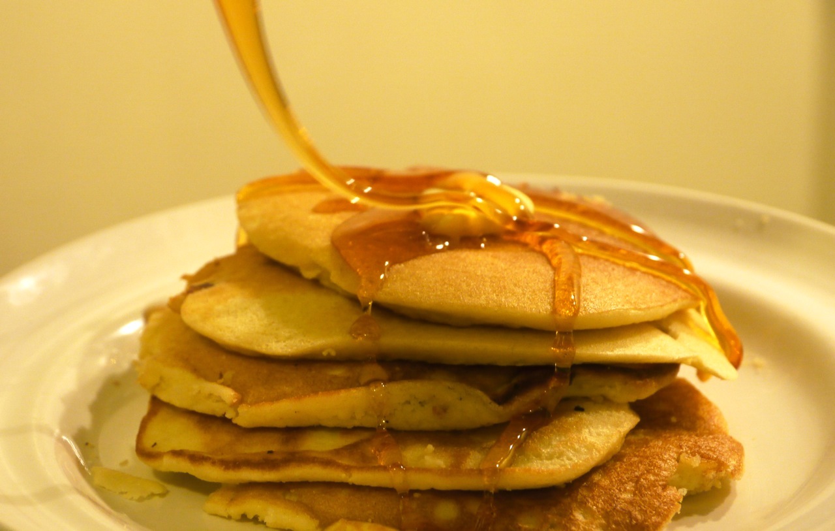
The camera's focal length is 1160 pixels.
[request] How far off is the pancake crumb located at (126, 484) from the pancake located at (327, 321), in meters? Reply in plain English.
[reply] The pancake located at (327, 321) and the pancake crumb located at (126, 484) sit about 0.050 m from each other.
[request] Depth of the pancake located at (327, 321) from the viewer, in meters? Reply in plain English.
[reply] Looking through the camera, the pancake located at (327, 321) is about 0.224 m away.
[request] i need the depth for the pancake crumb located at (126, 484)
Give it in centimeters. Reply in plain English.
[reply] Seen from the camera, the pancake crumb located at (126, 484) lies at a depth of 22.3 cm.
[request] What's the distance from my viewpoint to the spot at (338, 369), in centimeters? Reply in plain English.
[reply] The spot at (338, 369) has a depth from the camera of 22.2 cm.
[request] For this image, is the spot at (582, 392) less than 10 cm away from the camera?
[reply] Nope
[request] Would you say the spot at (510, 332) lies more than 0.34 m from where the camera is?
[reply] Nope
